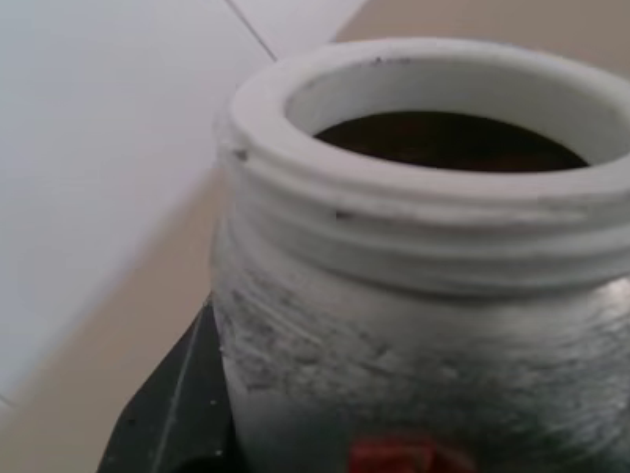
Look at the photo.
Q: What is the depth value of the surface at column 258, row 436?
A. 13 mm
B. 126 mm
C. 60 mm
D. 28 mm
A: C. 60 mm
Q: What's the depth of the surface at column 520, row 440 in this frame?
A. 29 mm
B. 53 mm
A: B. 53 mm
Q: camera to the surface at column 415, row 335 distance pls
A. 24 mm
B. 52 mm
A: B. 52 mm
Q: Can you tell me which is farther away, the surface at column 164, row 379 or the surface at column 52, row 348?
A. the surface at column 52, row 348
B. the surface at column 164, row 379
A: A. the surface at column 52, row 348
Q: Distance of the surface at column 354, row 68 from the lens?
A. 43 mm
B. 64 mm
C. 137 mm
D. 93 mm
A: B. 64 mm
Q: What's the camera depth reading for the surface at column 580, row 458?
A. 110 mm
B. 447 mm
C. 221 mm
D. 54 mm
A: D. 54 mm
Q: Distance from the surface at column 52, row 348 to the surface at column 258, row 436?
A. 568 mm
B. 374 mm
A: A. 568 mm
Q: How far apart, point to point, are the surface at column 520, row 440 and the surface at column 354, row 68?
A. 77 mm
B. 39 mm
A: B. 39 mm
